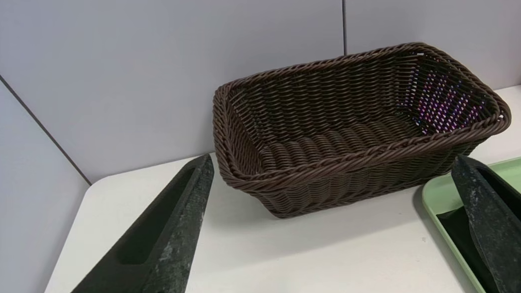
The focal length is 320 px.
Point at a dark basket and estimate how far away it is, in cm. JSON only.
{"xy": [357, 125], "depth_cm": 47.4}
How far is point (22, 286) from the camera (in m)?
0.336
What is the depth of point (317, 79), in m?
0.429
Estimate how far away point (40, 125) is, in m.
0.411
